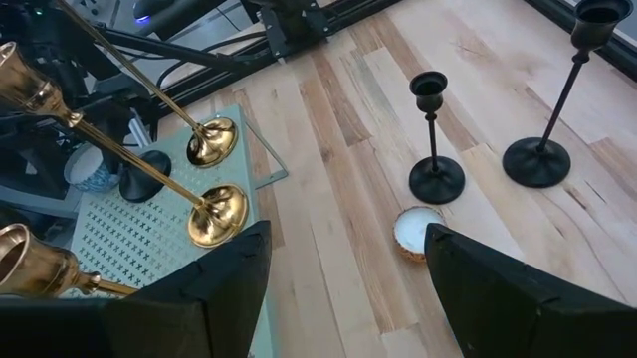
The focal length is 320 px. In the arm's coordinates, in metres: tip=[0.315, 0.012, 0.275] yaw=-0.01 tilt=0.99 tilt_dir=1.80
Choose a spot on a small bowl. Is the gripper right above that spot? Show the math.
Small bowl: at (87, 175)
Where the gripper would land: (420, 342)
Error right in the image: about -0.329 m
Error up in the image: about 0.162 m
Image right, in the arm's axes = (cos(yaw), sin(yaw)) = (cos(-0.01), sin(-0.01)) = (1.000, -0.010)
Image up, in the arm's axes = (-sin(yaw), cos(yaw)) = (0.010, 1.000)
Move = error right * image right + error up * image up = -0.329 * (1.000, -0.010) + 0.162 * (0.010, 1.000) = (-0.327, 0.165) m
Goal = tip + move = (0.315, 0.012) + (-0.327, 0.165) = (-0.012, 0.177) m
Distance to move = sqrt((-0.327)^2 + 0.165^2) = 0.366 m
Lined up (within 0.02 m)? 0.366 >= 0.02, so no
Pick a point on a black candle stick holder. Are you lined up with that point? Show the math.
Black candle stick holder: at (535, 160)
Where the gripper would land: (420, 342)
Error right in the image: about 0.163 m
Error up in the image: about 0.182 m
Image right, in the arm's axes = (cos(yaw), sin(yaw)) = (cos(-0.01), sin(-0.01)) = (1.000, -0.010)
Image up, in the arm's axes = (-sin(yaw), cos(yaw)) = (0.010, 1.000)
Move = error right * image right + error up * image up = 0.163 * (1.000, -0.010) + 0.182 * (0.010, 1.000) = (0.165, 0.180) m
Goal = tip + move = (0.315, 0.012) + (0.165, 0.180) = (0.480, 0.192) m
Distance to move = sqrt(0.165^2 + 0.180^2) = 0.244 m
Lined up (within 0.02 m)? 0.244 >= 0.02, so no
